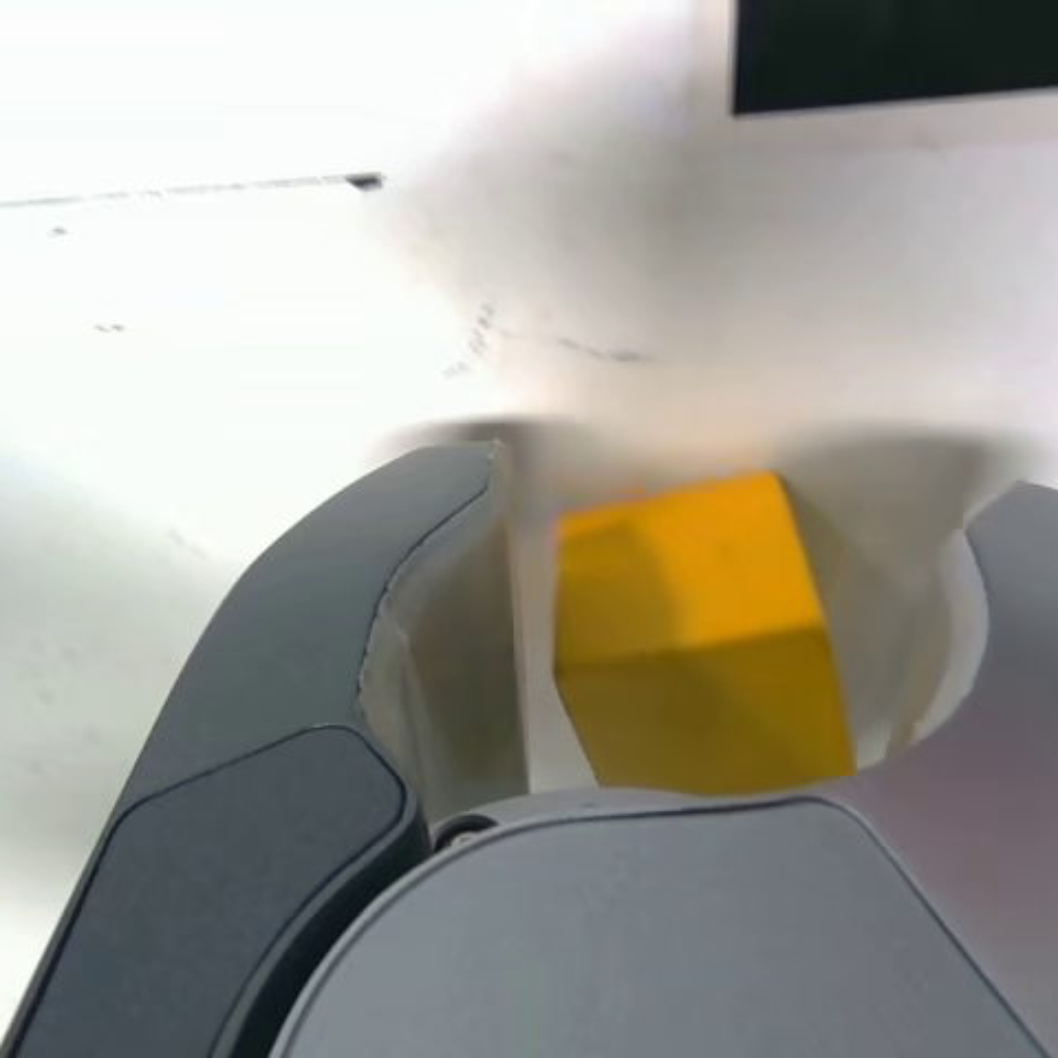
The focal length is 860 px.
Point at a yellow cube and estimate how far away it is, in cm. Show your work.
Location: (693, 655)
Edge pixels: (556, 677), (823, 618)
Size in pixels = sqrt((823 - 556)**2 + (677 - 618)**2) = 273 px
Real size ~ 3.8 cm
Distance = focal length * real size / size in pixels = 860 * 3.8 / 273 = 12.0 cm
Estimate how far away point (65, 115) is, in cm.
12.5
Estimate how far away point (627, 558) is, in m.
0.137
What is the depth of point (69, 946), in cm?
6.2
